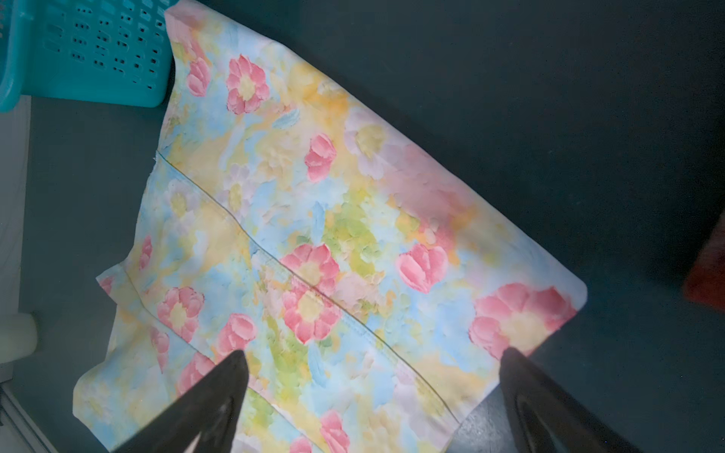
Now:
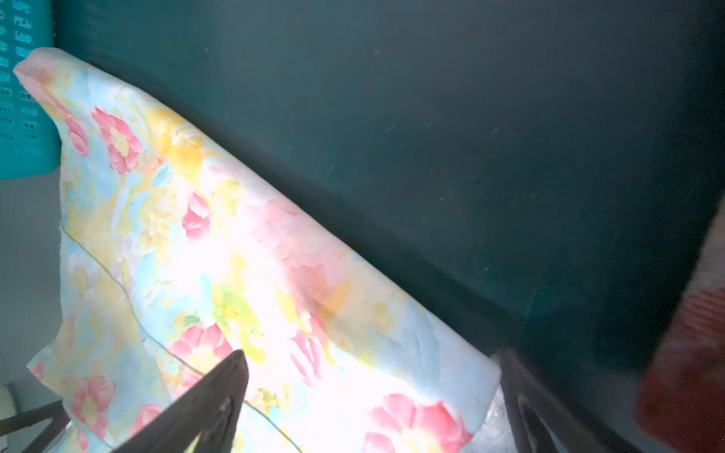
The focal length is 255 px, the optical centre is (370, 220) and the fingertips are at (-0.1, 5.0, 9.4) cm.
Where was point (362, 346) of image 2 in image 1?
[488, 247]
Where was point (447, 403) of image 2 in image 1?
[558, 287]
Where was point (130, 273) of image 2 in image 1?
[242, 197]
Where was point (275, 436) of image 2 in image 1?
[368, 339]
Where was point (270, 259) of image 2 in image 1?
[406, 185]
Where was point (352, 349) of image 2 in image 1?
[479, 250]
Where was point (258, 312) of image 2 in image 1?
[375, 232]
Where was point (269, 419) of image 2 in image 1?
[365, 325]
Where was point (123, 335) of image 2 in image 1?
[217, 254]
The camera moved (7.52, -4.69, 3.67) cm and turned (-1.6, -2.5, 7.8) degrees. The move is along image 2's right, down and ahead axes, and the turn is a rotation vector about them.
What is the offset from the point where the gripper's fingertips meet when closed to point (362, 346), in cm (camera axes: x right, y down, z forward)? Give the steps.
Match in image 1: (488, 247)
Lens distortion: small
With the camera's turn undone = (488, 247) rotated by (1.6, 2.5, -7.8) degrees = (504, 223)
Parallax in x = 504 - 362 = 142 px
Pixels from centre = 504 - 370 = 134 px
Depth = (focal length · move right - pixels from centre · move ahead) / parallax = (255 · 7.52 - 134 · 3.67) / 142 = (1917.6 - 491.78) / 142 = 1425.82 / 142 = 10.0 cm
Right of the camera ≈ -0.3 cm
Down from the camera ≈ 4.7 cm
Offset = (right, down, depth) - fingertips = (-0.3, 4.7, 10.0) - (-0.1, 5.0, 9.4) = (-0.2, -0.3, 0.6) cm
Would the fingertips close on that exact spot? maybe
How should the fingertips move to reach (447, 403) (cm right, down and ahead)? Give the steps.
Match in image 1: (558, 287)
Lens distortion: small
With the camera's turn undone = (558, 287) rotated by (1.6, 2.5, -7.8) degrees = (582, 254)
Parallax in y = 254 - 403 = -149 px
Pixels from centre = 254 - 220 = 34 px
Depth = (focal length · move down - pixels from centre · move ahead) / parallax = (255 · (-4.69) - 34 · 3.67) / (-149) = (-1195.95 - 124.78) / (-149) = -1320.73 / (-149) = 8.9 cm
Right of the camera ≈ 2.7 cm
Down from the camera ≈ 6.0 cm
Offset = (right, down, depth) - fingertips = (2.7, 6.0, 8.9) - (-0.1, 5.0, 9.4) = (2.8, 1.0, -0.5) cm
Would the fingertips close on that exact spot? maybe
